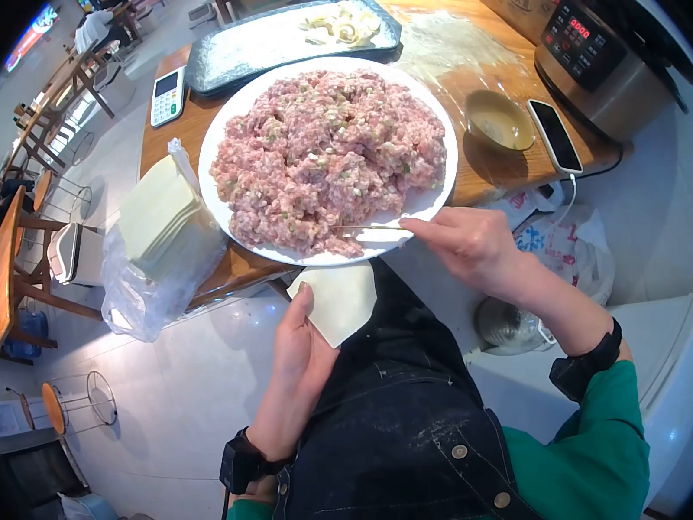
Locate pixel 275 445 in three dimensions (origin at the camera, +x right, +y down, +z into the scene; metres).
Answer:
(-0.080, 0.201, 0.231)

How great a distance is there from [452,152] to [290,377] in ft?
1.100

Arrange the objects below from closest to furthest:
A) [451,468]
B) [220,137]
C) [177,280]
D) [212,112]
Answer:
[451,468]
[177,280]
[220,137]
[212,112]

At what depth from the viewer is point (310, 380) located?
0.798ft

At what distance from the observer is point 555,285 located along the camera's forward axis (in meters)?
0.204

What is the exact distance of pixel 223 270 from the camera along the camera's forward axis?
1.036ft

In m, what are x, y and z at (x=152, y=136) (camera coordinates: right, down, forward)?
(-0.377, -0.244, 0.375)

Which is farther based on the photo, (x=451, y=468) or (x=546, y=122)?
(x=546, y=122)

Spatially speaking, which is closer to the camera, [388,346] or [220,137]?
[220,137]

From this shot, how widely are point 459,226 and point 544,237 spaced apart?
2.617 ft

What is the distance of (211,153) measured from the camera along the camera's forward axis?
324mm

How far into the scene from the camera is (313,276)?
287 mm

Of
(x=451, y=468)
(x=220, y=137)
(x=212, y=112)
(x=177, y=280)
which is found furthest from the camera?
(x=212, y=112)

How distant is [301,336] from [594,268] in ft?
3.483

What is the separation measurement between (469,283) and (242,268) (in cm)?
26.0

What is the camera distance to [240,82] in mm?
361

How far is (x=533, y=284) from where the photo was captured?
207 mm

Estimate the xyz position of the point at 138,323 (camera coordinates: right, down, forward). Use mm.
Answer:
(-315, 91, 302)

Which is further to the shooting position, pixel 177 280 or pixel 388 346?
pixel 388 346

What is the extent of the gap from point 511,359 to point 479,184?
2.317 ft

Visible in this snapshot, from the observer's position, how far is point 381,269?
17.67 inches

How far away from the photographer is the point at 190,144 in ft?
1.193

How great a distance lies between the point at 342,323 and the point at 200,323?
1.008m
